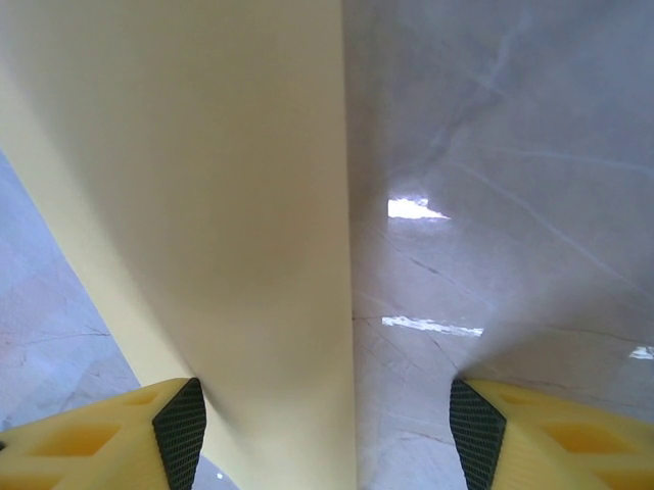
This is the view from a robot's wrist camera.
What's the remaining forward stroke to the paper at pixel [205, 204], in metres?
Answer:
About 0.008 metres along the axis.
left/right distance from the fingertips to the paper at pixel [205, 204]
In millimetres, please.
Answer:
That's 25 millimetres to the left.
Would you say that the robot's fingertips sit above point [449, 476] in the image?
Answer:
Yes.
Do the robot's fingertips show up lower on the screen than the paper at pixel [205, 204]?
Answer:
Yes.
